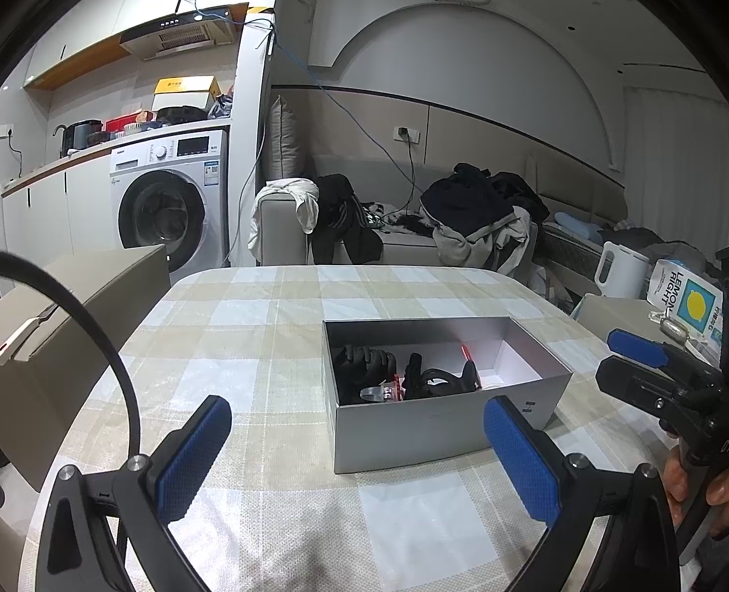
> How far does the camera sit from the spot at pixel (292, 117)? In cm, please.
approximately 118.9 cm
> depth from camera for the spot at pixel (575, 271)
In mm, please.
approximately 1629 mm
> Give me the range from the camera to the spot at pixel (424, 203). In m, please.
approximately 1.390 m
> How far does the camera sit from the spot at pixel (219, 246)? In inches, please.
approximately 47.4 in
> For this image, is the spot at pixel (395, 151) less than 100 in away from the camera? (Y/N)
Y
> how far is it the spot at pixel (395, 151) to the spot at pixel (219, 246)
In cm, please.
approximately 121.6 cm
